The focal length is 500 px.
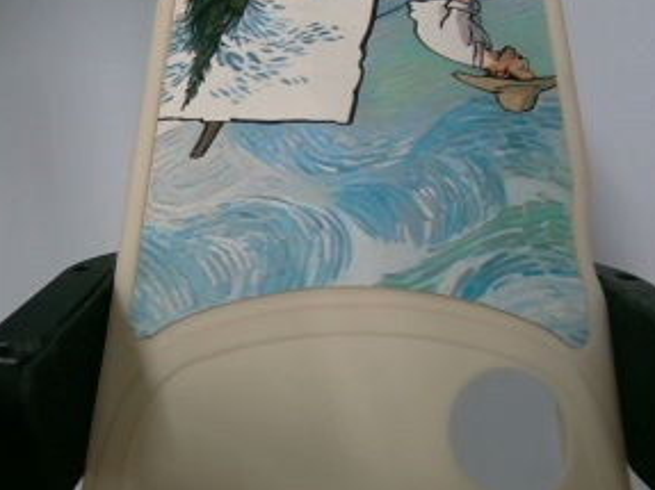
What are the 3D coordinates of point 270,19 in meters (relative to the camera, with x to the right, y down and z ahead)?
(-0.009, -0.037, 0.080)

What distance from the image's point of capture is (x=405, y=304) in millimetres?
69

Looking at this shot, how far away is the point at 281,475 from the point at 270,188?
1.52 inches

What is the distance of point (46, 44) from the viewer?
0.227 meters

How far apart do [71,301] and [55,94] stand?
0.627 ft

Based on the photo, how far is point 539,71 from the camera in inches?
3.16

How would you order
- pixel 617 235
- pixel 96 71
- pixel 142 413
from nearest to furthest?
pixel 142 413 < pixel 617 235 < pixel 96 71

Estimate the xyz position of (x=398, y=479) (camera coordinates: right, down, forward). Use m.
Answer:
(0.009, 0.030, 0.063)

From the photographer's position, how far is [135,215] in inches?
2.81

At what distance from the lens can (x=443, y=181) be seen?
0.241 feet

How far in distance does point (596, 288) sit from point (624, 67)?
0.179m

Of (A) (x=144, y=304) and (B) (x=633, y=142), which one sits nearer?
(A) (x=144, y=304)

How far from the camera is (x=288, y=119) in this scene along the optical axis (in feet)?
0.246

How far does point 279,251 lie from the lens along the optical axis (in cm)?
6.9

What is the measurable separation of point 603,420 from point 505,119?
0.045m

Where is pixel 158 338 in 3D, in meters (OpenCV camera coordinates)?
(-0.023, 0.013, 0.067)

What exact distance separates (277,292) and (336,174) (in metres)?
0.019

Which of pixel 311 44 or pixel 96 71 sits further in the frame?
pixel 96 71

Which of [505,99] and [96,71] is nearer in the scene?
[505,99]

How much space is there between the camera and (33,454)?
0.056 m

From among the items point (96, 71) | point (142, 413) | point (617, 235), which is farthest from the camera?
point (96, 71)

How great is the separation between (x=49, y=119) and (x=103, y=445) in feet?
0.639

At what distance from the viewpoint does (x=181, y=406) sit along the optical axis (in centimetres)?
6.4
